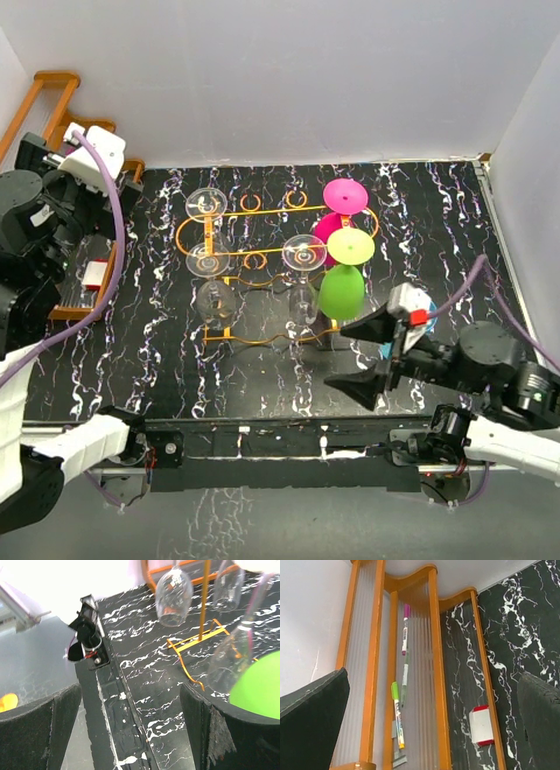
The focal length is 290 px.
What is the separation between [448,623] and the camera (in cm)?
79.6

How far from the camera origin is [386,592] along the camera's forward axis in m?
0.756

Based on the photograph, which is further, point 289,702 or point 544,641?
point 544,641

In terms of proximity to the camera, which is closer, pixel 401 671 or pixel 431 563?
pixel 401 671

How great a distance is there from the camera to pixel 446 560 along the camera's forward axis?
27.62 inches

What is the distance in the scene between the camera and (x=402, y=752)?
540 mm

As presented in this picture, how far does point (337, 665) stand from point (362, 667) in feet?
0.200

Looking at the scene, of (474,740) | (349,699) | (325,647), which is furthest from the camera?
(474,740)

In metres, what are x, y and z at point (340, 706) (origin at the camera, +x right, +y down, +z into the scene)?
(-0.038, 0.020, 0.142)

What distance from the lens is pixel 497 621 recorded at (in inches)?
27.52

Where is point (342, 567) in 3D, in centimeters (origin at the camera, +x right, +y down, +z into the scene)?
(-18.1, -23.0, 66.4)

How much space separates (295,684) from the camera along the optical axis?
0.465 m

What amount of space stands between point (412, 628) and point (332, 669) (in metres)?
0.219

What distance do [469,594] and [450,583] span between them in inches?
2.44

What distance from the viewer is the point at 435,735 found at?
0.518m

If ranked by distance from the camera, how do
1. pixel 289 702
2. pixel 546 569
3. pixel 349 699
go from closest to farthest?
pixel 289 702, pixel 349 699, pixel 546 569

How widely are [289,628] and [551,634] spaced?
0.517 meters

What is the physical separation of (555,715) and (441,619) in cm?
73.4

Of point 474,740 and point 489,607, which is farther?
point 489,607

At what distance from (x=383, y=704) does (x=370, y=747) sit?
0.665 ft

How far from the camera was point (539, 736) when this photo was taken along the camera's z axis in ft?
0.382

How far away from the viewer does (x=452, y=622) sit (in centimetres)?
78.7

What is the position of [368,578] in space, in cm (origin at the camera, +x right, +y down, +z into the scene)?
(-11.3, -18.9, 61.6)
